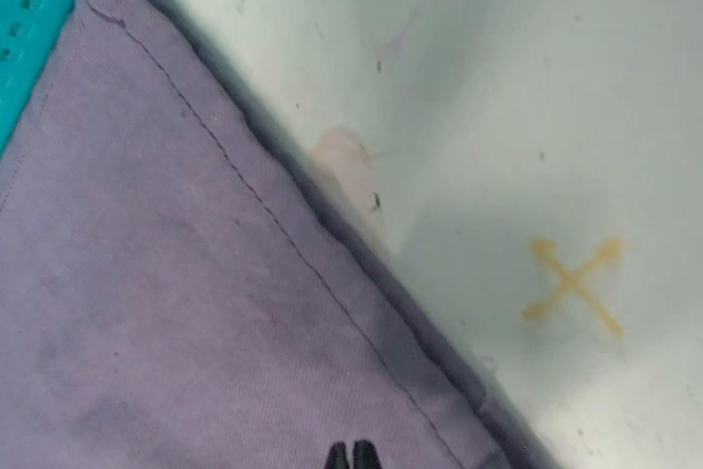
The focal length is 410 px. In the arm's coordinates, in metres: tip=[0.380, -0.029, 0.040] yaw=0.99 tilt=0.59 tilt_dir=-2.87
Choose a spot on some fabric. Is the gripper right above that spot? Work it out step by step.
Fabric: pixel (163, 339)
Where the gripper would land: (378, 404)
Gap right in the image ≈ -0.080 m
Gap up in the image ≈ 0.007 m
Image right, in the arm's axes = (cos(yaw), sin(yaw)) = (cos(0.99), sin(0.99)) = (0.549, 0.836)
Image up, in the arm's axes = (-sin(yaw), cos(yaw)) = (-0.836, 0.549)
Move = gap right * image right + gap up * image up = -0.080 * (0.549, 0.836) + 0.007 * (-0.836, 0.549) = (-0.050, -0.063) m
Goal = tip + move = (0.380, -0.029) + (-0.050, -0.063) = (0.330, -0.092) m
Length of the move = sqrt((-0.050)^2 + (-0.063)^2) = 0.080 m
Lined up (within 0.02 m)? 0.080 >= 0.02, so no
